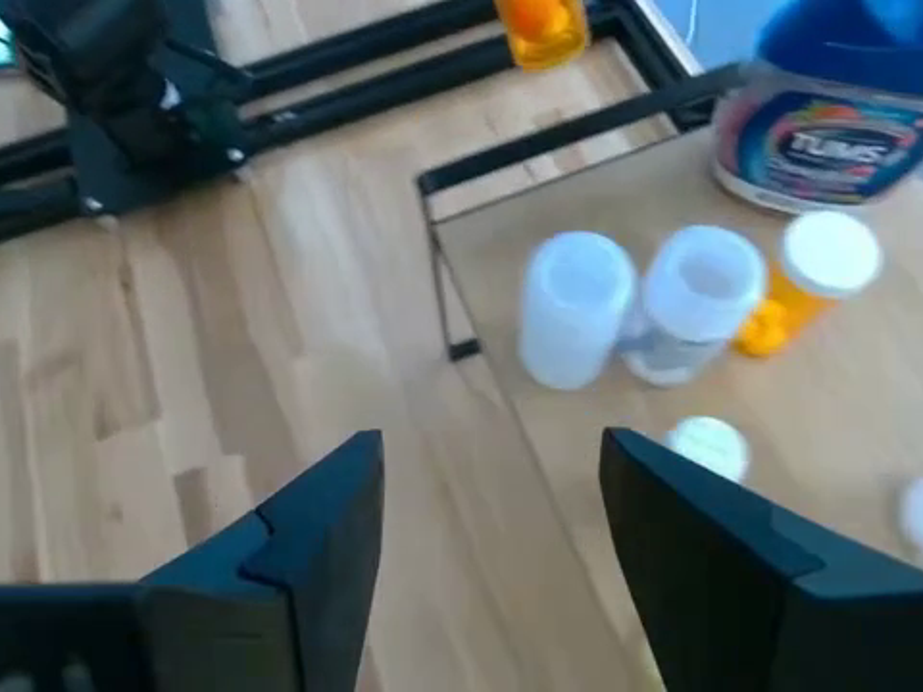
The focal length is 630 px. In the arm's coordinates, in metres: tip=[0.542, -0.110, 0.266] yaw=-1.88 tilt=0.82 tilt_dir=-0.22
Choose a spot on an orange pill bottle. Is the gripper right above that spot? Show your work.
Orange pill bottle: at (552, 37)
Going straight down, the gripper lands at: (507, 588)
Offset right in the image ≈ 0.019 m
Offset up in the image ≈ 0.126 m
Image right, in the arm's axes = (cos(yaw), sin(yaw)) = (cos(-1.88), sin(-1.88)) = (-0.304, -0.953)
Image up, in the arm's axes = (-sin(yaw), cos(yaw)) = (0.953, -0.304)
Move = offset right × image right + offset up × image up = 0.019 × (-0.304, -0.953) + 0.126 × (0.953, -0.304) = (0.114, -0.056) m
Target = tip + move = (0.542, -0.110) + (0.114, -0.056) = (0.656, -0.166) m
Distance to move = √(0.114² + (-0.056)²) = 0.127 m
Lined up (within 0.02 m)? 0.127 ≥ 0.02, so no
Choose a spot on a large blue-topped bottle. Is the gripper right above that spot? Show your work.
Large blue-topped bottle: at (873, 70)
Going straight down, the gripper lands at: (507, 588)
Offset right in the image ≈ 0.115 m
Offset up in the image ≈ 0.126 m
Image right, in the arm's axes = (cos(yaw), sin(yaw)) = (cos(-1.88), sin(-1.88)) = (-0.304, -0.953)
Image up, in the arm's axes = (-sin(yaw), cos(yaw)) = (0.953, -0.304)
Move = offset right × image right + offset up × image up = 0.115 × (-0.304, -0.953) + 0.126 × (0.953, -0.304) = (0.085, -0.148) m
Target = tip + move = (0.542, -0.110) + (0.085, -0.148) = (0.627, -0.258) m
Distance to move = √(0.085² + (-0.148)²) = 0.171 m
Lined up (within 0.02 m)? 0.171 ≥ 0.02, so no
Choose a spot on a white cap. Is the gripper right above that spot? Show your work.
White cap: at (829, 247)
Going straight down, the gripper lands at: (507, 588)
Offset right in the image ≈ 0.098 m
Offset up in the image ≈ 0.075 m
Image right, in the arm's axes = (cos(yaw), sin(yaw)) = (cos(-1.88), sin(-1.88)) = (-0.304, -0.953)
Image up, in the arm's axes = (-sin(yaw), cos(yaw)) = (0.953, -0.304)
Move = offset right × image right + offset up × image up = 0.098 × (-0.304, -0.953) + 0.075 × (0.953, -0.304) = (0.042, -0.116) m
Target = tip + move = (0.542, -0.110) + (0.042, -0.116) = (0.584, -0.226) m
Distance to move = √(0.042² + (-0.116)²) = 0.123 m
Lined up (within 0.02 m)? 0.123 ≥ 0.02, so no
